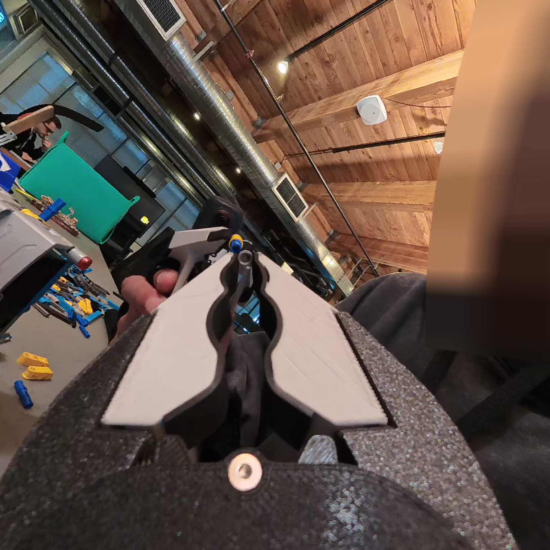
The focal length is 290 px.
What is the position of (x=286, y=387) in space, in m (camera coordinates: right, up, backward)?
(0.002, -0.028, -0.071)

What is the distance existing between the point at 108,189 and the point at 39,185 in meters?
0.270

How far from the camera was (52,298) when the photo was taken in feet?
1.201

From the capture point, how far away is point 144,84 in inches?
184.81

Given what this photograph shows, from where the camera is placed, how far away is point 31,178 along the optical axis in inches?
45.66

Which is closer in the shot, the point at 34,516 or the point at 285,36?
the point at 34,516

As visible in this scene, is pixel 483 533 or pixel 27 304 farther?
pixel 27 304

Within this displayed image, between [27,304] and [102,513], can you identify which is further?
[27,304]

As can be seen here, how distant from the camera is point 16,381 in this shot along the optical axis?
19.3cm

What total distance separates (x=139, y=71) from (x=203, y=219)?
19.201 feet

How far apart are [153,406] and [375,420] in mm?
50

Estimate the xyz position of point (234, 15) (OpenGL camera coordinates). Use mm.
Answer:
(-415, 2477, -2853)

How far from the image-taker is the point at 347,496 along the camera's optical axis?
4.9 centimetres

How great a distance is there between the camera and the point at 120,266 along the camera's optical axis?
1487mm

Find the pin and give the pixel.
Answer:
(234, 242)

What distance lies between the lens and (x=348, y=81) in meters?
3.142

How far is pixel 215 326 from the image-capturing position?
0.305ft

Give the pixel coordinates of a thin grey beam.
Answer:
[242, 273]

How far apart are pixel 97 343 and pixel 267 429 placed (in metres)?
0.244
